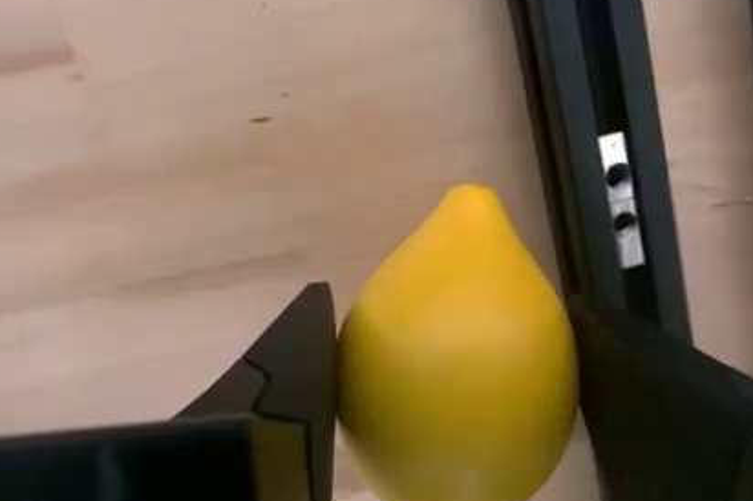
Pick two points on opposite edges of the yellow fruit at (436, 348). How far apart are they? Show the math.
True size ≈ 4.6 cm
Endpoints: (384, 264), (529, 497)
Apparent size = √((529 − 384)² + (497 − 264)²) = 274 px
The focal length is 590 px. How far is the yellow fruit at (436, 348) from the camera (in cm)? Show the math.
Depth = focal length × true size ÷ apparent size = 590 × 4.6 ÷ 274 = 9.9 cm
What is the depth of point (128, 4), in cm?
12.2
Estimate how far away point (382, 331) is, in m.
0.097
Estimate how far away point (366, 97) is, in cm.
12.8
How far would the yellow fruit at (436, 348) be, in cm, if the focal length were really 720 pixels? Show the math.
Depth = focal length × true size ÷ apparent size = 720 × 4.6 ÷ 274 = 12.1 cm
